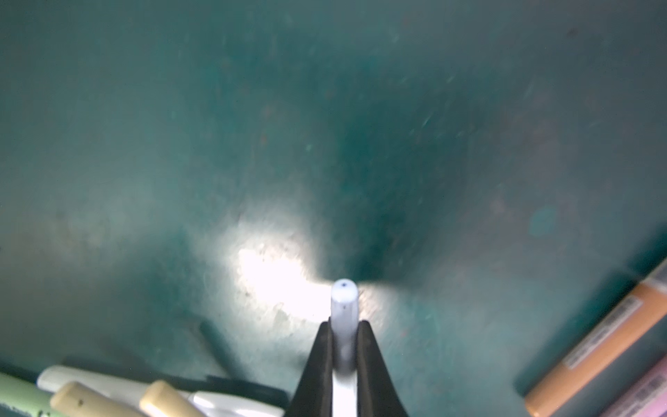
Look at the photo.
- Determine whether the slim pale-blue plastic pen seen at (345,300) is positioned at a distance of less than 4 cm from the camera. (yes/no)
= No
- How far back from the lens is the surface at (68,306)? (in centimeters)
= 12.5
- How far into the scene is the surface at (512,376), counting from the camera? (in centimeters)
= 12.5
